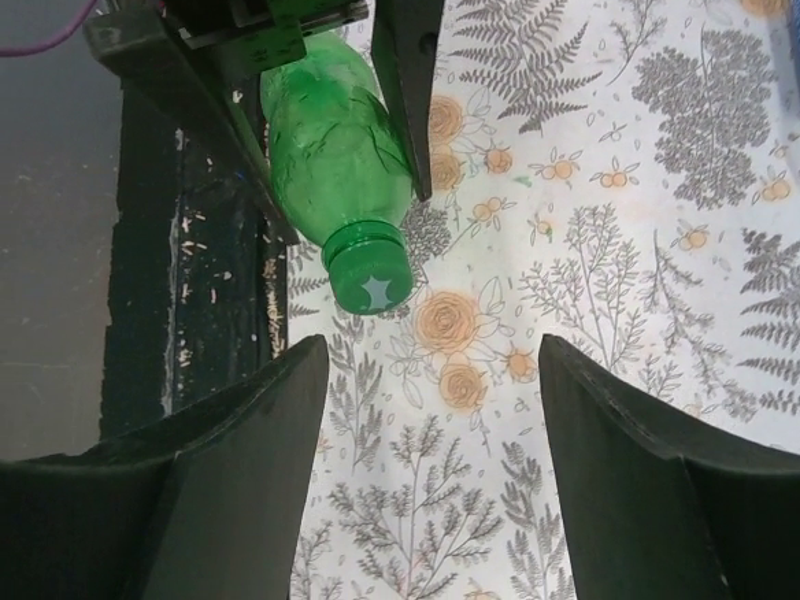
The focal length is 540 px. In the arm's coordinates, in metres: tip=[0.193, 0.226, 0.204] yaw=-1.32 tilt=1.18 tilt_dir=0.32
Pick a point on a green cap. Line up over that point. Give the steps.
Green cap: pixel (363, 255)
Where the gripper would land: (491, 401)
Gap right in the picture ~ -0.031 m
Gap up in the picture ~ 0.038 m
Picture right, in the arm's axes = (cos(yaw), sin(yaw)) = (cos(-1.32), sin(-1.32)) = (0.248, -0.969)
Picture up, in the arm's axes = (-sin(yaw), cos(yaw)) = (0.969, 0.248)
Move = gap right * picture right + gap up * picture up = -0.031 * (0.248, -0.969) + 0.038 * (0.969, 0.248) = (0.029, 0.039) m
Goal = tip + move = (0.193, 0.226) + (0.029, 0.039) = (0.222, 0.265) m
Distance to move = sqrt(0.029**2 + 0.039**2) = 0.049 m
Lined up to begin with (within 0.02 m)? 0.049 >= 0.02, so no
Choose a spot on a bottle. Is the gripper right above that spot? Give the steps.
Bottle: pixel (343, 184)
Where the gripper would land: (491, 401)
Gap right in the picture ~ -0.042 m
Gap up in the picture ~ 0.070 m
Picture right, in the arm's axes = (cos(yaw), sin(yaw)) = (cos(-1.32), sin(-1.32)) = (0.248, -0.969)
Picture up, in the arm's axes = (-sin(yaw), cos(yaw)) = (0.969, 0.248)
Move = gap right * picture right + gap up * picture up = -0.042 * (0.248, -0.969) + 0.070 * (0.969, 0.248) = (0.057, 0.058) m
Goal = tip + move = (0.193, 0.226) + (0.057, 0.058) = (0.250, 0.284) m
Distance to move = sqrt(0.057**2 + 0.058**2) = 0.081 m
Lined up (within 0.02 m)? 0.081 >= 0.02, so no
